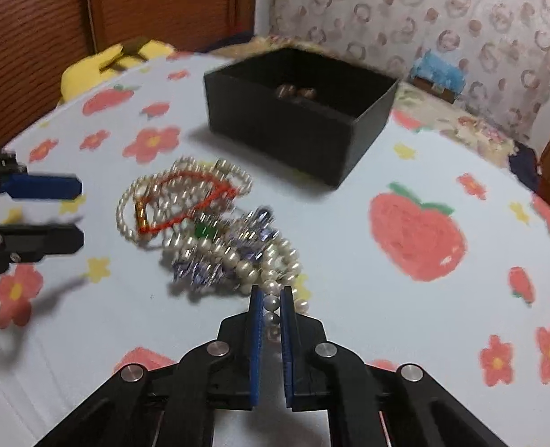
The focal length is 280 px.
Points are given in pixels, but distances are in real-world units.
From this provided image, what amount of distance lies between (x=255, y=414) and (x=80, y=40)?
104.3 centimetres

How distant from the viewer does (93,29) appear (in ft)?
1.871

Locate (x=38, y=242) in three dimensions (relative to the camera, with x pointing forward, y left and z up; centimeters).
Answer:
(9.6, 11.4, -0.9)

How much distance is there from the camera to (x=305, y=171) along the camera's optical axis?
0.656ft

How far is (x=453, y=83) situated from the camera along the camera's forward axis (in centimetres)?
136.7

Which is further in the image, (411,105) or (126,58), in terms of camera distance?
(411,105)

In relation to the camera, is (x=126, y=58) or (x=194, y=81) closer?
(x=194, y=81)

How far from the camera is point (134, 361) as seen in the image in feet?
0.370

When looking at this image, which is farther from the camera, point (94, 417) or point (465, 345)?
point (465, 345)

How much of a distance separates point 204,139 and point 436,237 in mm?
202

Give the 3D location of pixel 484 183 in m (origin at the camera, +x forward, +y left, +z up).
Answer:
(0.219, -0.212, 0.041)

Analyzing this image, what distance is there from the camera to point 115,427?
0.145ft

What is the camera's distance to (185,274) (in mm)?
133

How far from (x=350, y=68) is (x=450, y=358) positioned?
10.21 inches

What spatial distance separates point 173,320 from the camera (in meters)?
0.129

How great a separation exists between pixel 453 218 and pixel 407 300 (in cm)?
9.1

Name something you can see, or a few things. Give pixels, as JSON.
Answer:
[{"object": "pearl string", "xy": [273, 306]}]

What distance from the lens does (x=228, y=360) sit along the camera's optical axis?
0.075m
